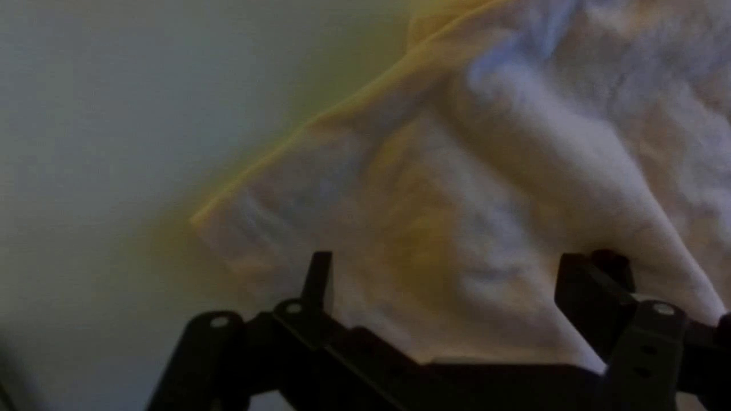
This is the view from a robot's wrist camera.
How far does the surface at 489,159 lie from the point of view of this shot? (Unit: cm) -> The depth is 17.4 centimeters.
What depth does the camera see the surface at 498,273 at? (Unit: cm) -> Depth: 18.4 centimeters.
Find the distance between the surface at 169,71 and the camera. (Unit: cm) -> I'd estimate 16.0 centimeters.
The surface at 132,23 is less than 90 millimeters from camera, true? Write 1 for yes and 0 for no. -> 0
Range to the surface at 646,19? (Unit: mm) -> I'd estimate 171 millimeters.
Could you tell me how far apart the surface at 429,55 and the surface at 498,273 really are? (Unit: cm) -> About 9.7 centimeters.
